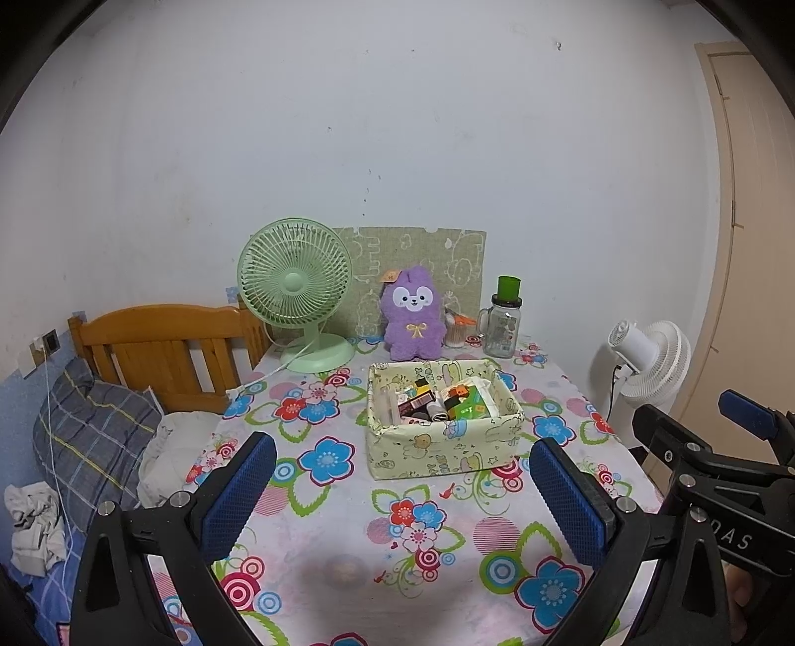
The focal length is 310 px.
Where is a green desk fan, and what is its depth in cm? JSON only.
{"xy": [298, 298], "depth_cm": 53.2}
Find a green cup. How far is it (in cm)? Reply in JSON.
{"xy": [509, 288], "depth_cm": 64.9}
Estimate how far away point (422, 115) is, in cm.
57.6
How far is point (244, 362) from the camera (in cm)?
81.9
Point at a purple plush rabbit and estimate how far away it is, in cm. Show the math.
Pixel: (413, 313)
Endpoints: (385, 318), (441, 310)
Apparent size = √((441 - 385)² + (318 - 310)²) = 57 px
Real size ≈ 13.0 cm
Distance = focal length · real size / apparent size = 310 · 13.0 / 57 = 70.7 cm
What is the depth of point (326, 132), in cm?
58.2
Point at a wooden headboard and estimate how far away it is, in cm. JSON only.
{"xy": [164, 343], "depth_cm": 74.5}
